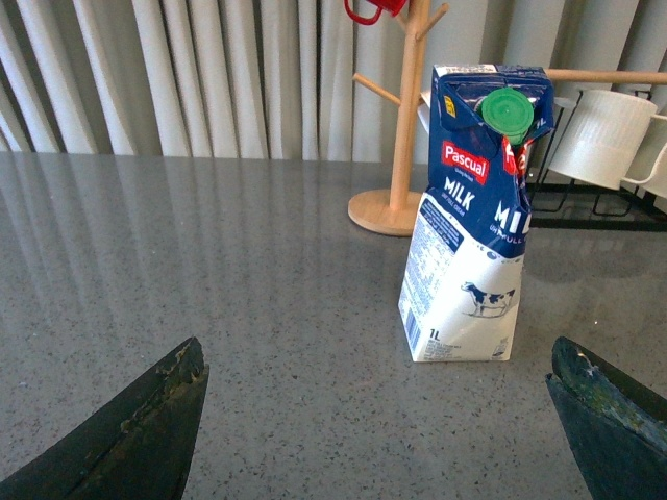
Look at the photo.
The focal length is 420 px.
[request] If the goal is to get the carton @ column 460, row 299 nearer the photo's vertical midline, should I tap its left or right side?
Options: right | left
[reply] right
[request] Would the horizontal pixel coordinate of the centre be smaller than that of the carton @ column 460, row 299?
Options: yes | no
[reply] yes
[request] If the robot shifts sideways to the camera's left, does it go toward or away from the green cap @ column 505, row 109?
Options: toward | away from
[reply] away from
